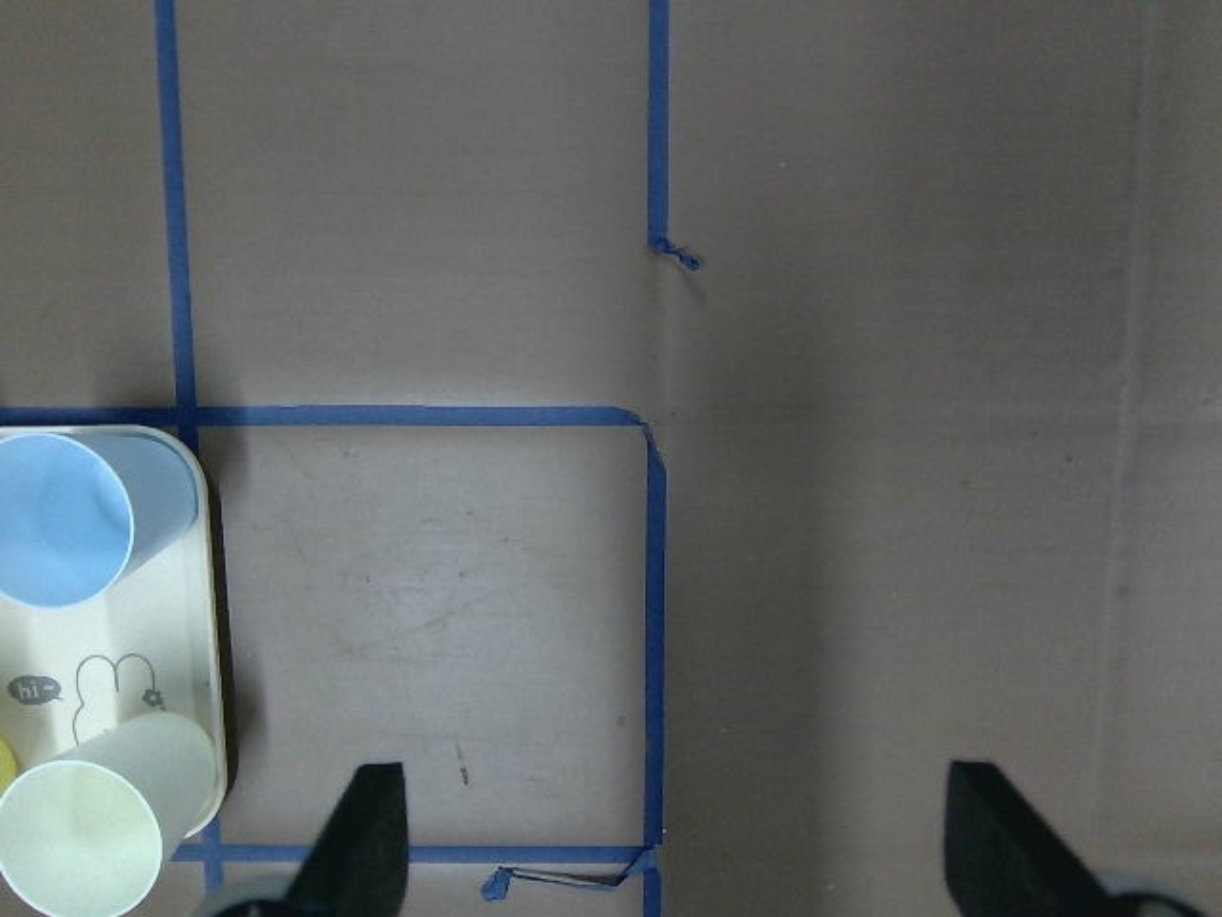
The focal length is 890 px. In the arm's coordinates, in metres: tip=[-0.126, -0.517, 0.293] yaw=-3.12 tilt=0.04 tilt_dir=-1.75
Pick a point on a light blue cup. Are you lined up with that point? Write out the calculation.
Light blue cup: at (90, 501)
Where the gripper would land: (640, 529)
Error right in the image ≈ -0.282 m
Error up in the image ≈ 0.021 m
Image right, in the arm's axes = (cos(yaw), sin(yaw)) = (cos(-3.12), sin(-3.12)) = (-1.000, -0.022)
Image up, in the arm's axes = (-sin(yaw), cos(yaw)) = (0.022, -1.000)
Move = error right × image right + error up × image up = -0.282 × (-1.000, -0.022) + 0.021 × (0.022, -1.000) = (0.282, -0.015) m
Goal = tip + move = (-0.126, -0.517) + (0.282, -0.015) = (0.156, -0.532) m
Distance to move = √(0.282² + (-0.015)²) = 0.282 m
Lined up (within 0.02 m)? 0.282 ≥ 0.02, so no
